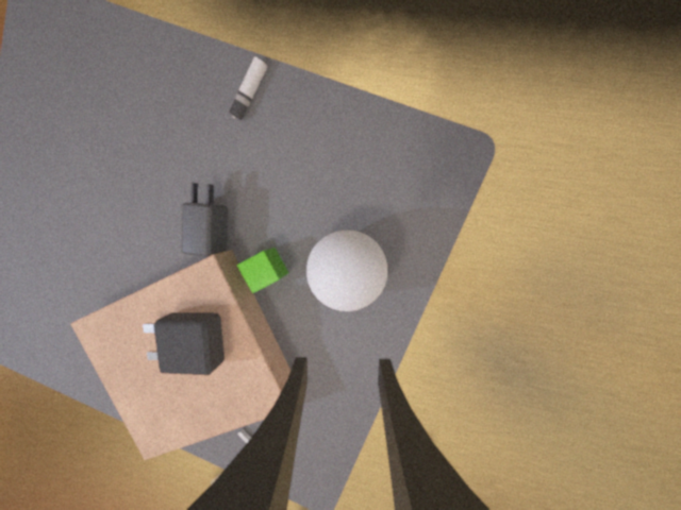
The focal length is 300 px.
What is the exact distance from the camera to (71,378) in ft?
0.96

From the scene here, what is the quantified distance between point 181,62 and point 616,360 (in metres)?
0.40

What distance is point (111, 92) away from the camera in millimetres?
244

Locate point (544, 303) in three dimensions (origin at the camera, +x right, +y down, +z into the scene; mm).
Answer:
(153, 36, 222)

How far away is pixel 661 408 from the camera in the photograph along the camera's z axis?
0.725ft

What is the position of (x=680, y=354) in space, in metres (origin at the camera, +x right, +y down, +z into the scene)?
(0.246, 0.072, 0.214)

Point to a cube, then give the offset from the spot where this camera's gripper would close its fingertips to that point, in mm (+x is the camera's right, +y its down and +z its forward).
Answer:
(263, 269), offset (-59, -32, 111)

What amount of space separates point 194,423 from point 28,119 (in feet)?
0.98

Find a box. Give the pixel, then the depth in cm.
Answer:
(183, 397), 24.2 cm

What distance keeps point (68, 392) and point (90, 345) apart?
99mm

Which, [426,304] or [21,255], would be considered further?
[21,255]

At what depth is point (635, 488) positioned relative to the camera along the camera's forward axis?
232mm

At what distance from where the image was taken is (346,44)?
0.704 ft

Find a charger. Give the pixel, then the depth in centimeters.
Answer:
[187,342], 20.7 centimeters

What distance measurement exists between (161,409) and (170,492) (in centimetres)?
12.1

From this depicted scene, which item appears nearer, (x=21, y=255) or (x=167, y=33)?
(x=167, y=33)

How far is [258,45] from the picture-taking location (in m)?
0.22

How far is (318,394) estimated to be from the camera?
0.844 ft

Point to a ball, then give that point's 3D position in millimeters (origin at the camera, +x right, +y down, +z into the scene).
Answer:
[347,270], at (4, 9, 181)

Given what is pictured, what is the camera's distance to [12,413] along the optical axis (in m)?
0.31

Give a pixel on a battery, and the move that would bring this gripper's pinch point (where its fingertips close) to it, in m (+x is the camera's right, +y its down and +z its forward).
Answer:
(248, 88), offset (-0.069, -0.166, 0.108)

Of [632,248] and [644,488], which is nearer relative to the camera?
[632,248]
